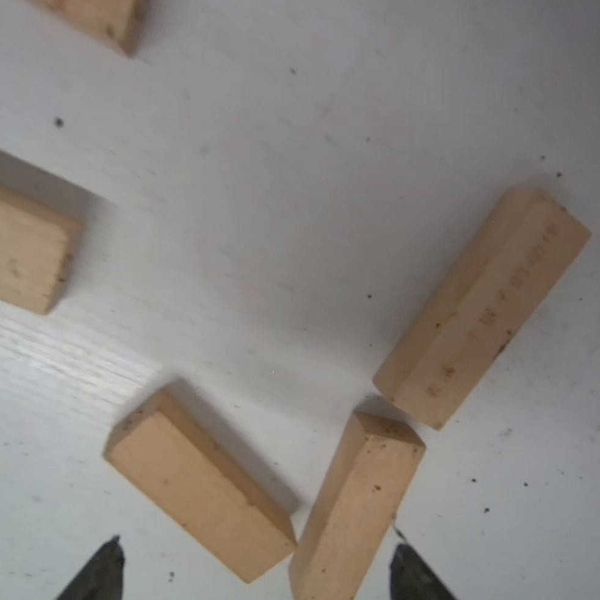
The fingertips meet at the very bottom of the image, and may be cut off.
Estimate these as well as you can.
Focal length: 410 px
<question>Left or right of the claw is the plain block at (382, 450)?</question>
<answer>right</answer>
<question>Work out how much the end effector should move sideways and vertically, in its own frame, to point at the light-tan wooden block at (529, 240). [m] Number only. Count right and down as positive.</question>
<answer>(+0.082, -0.057)</answer>
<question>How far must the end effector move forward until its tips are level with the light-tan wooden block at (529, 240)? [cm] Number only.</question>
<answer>5.8</answer>
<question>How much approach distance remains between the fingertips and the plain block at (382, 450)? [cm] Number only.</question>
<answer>4.9</answer>
